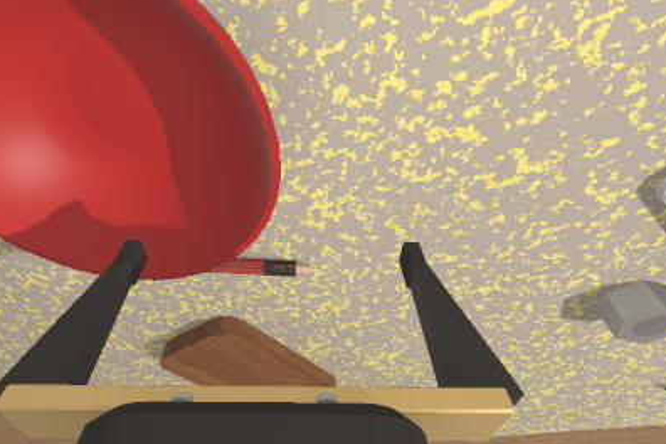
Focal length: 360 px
Q: Give me the side offset to the tray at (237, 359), measured from the fingertips.
A: 0.045 metres to the left or so.
Q: depth of the bowl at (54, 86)
A: Around 0.157 metres.
Q: Please check if the fingers are aligned to the pen within 0.04 metres.
A: No.
